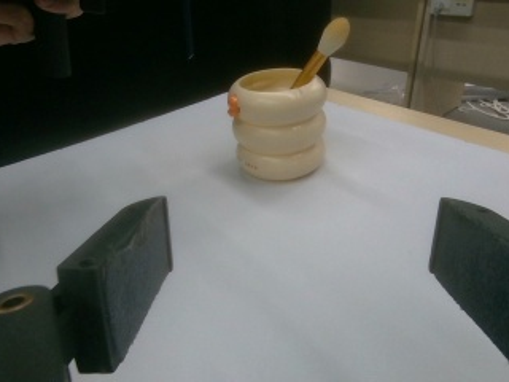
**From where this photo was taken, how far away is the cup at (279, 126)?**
33.8 centimetres

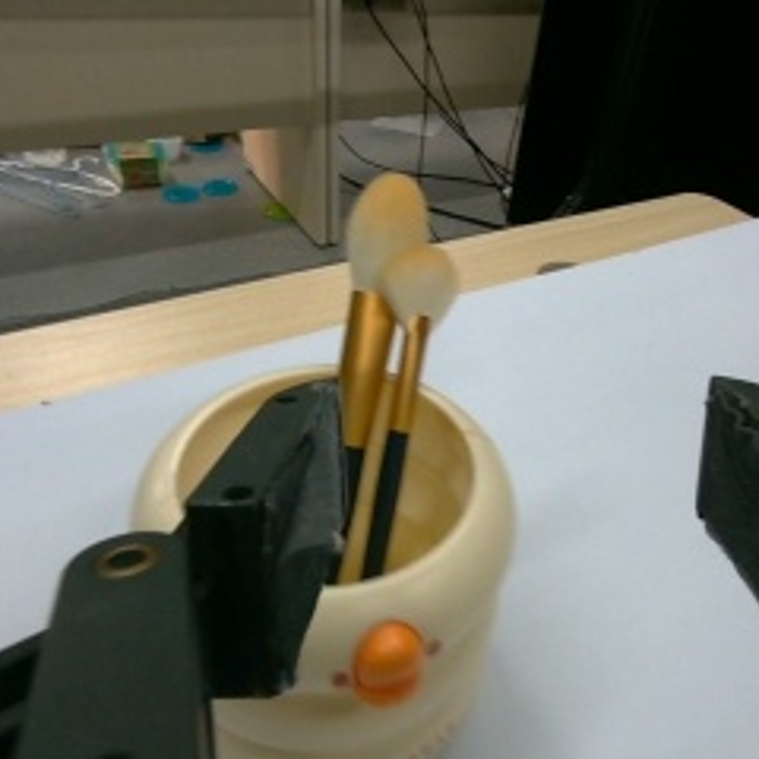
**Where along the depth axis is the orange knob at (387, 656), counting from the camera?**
15.2 centimetres

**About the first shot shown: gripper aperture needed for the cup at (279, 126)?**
9.6 centimetres

